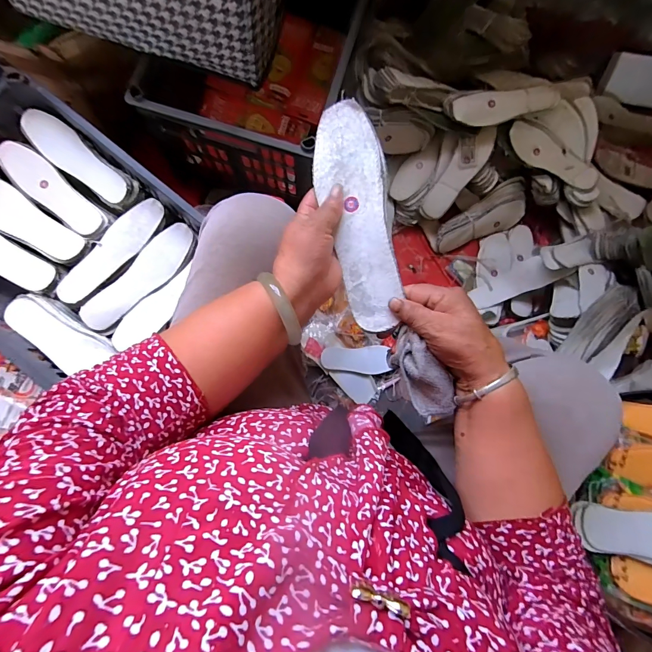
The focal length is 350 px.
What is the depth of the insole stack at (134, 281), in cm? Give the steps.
Endpoints: (89, 327), (192, 230)
Physical size ≈ 24.2 cm
Size in the image = √((192 − 89)² + (327 − 230)²) = 141 px
Depth = focal length × physical size / size in the image = 350 × 24.2 / 141 = 60.1 cm
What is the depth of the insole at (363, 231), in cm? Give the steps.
Endpoints: (343, 99), (373, 333)
Physical size ≈ 24.2 cm
Size in the image = √((373 − 343)² + (333 − 99)²) = 236 px
Depth = focal length × physical size / size in the image = 350 × 24.2 / 236 = 35.9 cm
